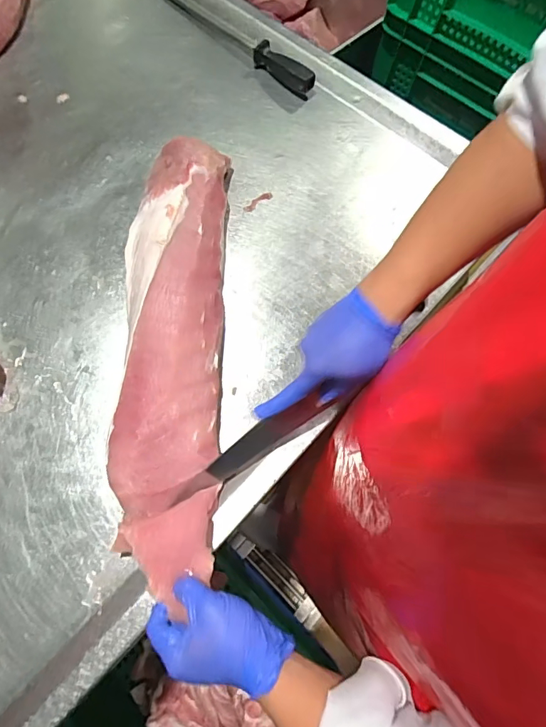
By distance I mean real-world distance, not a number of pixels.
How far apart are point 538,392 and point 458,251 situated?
0.200 m

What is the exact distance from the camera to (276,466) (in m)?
0.519

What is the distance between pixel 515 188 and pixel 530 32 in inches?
30.52

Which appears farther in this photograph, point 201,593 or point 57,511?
point 57,511

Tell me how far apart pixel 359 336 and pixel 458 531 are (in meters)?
0.214

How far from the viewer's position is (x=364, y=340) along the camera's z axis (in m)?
0.419

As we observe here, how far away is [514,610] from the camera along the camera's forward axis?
0.204m

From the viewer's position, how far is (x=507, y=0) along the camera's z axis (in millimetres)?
833

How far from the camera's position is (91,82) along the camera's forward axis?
0.721 meters

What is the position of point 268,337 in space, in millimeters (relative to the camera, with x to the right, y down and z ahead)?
(-9, -37, 585)

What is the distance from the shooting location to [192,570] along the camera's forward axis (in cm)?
43.4

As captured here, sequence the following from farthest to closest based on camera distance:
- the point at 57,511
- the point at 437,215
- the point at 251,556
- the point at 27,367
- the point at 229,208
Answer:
the point at 251,556 > the point at 229,208 > the point at 27,367 > the point at 57,511 > the point at 437,215

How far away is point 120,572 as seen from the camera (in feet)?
1.609

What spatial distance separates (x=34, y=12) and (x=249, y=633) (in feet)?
3.596

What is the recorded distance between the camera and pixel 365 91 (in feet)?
2.343

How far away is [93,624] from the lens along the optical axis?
1.516 ft

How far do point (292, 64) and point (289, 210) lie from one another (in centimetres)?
27.5

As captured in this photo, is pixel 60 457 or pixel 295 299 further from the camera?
pixel 295 299

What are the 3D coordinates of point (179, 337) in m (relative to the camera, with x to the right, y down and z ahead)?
(-0.118, -0.033, 0.528)

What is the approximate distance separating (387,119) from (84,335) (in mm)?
592

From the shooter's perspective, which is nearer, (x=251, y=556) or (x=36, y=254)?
(x=36, y=254)

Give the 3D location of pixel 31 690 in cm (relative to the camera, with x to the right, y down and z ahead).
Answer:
(-24.7, 33.2, 43.6)

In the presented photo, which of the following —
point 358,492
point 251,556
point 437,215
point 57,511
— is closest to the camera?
point 358,492
